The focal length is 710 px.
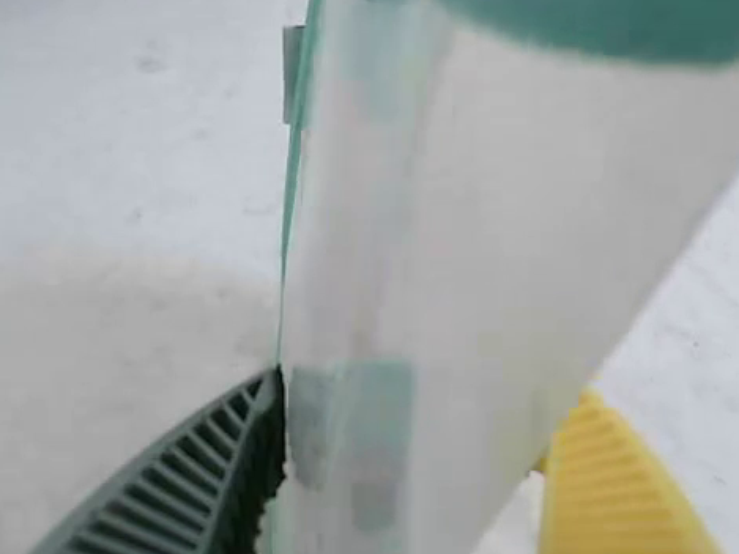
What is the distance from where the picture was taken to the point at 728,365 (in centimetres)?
27.8

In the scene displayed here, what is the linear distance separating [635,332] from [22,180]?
27.1 cm

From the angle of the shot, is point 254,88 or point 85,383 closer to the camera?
point 85,383

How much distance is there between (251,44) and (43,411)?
0.237 m

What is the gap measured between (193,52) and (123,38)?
0.042 m

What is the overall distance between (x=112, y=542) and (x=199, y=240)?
222 millimetres

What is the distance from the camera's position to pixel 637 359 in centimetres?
27.6

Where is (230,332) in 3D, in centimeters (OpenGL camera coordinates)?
(-5.3, -2.2, -27.1)

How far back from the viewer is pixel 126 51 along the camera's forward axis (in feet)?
1.255

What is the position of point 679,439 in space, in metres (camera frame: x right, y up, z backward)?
(0.107, -0.056, -0.256)

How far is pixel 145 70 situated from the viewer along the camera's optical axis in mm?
373

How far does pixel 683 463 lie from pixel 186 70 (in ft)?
0.972

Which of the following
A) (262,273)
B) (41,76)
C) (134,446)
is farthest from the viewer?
(41,76)

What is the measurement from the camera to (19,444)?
236 mm

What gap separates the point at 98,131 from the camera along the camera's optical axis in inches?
13.39

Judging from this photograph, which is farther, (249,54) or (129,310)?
(249,54)

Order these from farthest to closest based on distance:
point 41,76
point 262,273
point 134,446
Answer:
1. point 41,76
2. point 262,273
3. point 134,446

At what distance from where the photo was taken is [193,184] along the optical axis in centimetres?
32.1

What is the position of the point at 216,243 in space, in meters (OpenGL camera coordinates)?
(-0.065, 0.014, -0.300)

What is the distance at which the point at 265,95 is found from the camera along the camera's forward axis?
0.366 metres

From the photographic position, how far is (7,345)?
26.0 centimetres

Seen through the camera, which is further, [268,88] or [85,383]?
[268,88]

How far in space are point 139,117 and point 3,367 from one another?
0.487 feet
